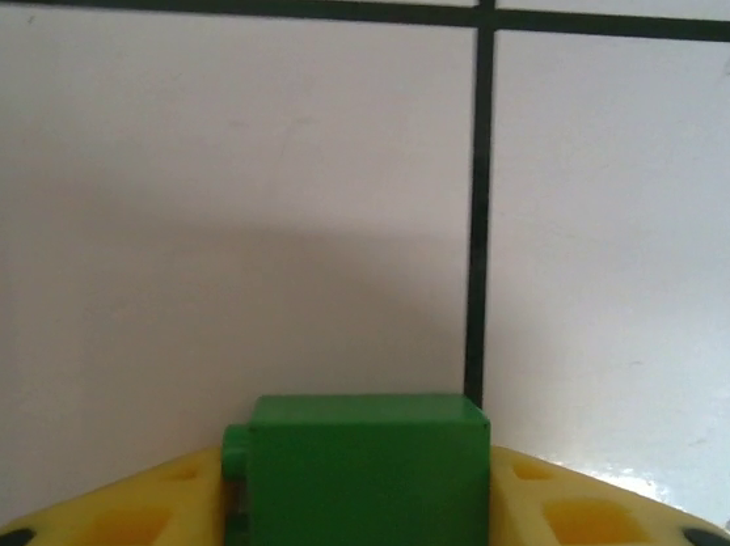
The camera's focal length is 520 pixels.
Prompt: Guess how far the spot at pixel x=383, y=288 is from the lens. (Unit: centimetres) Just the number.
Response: 9.5

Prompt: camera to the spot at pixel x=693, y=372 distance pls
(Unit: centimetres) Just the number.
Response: 10.2

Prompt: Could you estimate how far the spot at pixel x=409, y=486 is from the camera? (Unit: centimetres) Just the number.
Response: 8.0

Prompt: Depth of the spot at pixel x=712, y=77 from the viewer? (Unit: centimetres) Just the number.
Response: 10.0

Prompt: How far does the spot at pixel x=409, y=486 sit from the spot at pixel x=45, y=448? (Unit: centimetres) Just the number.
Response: 6.6

